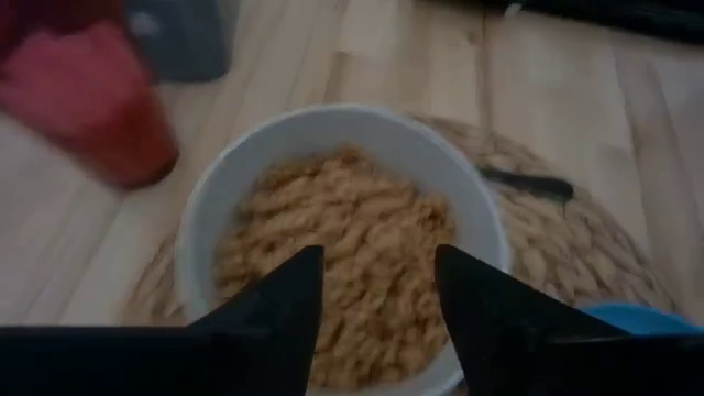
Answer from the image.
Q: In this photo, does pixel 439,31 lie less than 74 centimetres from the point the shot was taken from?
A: Yes
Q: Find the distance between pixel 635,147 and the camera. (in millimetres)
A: Its depth is about 315 millimetres.
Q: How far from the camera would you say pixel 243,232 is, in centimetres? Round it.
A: Roughly 18 centimetres from the viewpoint.
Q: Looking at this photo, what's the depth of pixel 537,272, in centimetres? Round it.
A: Estimated at 24 centimetres.
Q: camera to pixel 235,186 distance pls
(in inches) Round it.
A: About 7 inches.
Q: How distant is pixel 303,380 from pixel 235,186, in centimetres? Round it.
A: About 12 centimetres, straight-line.
